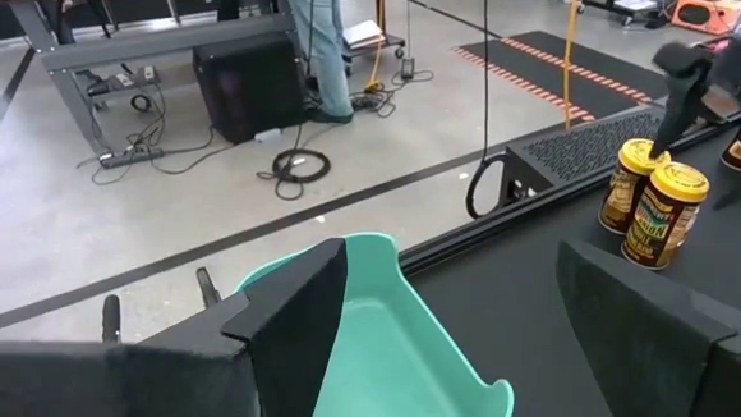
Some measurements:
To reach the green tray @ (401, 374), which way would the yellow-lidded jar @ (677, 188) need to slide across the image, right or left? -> left
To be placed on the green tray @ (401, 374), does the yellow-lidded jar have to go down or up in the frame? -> down
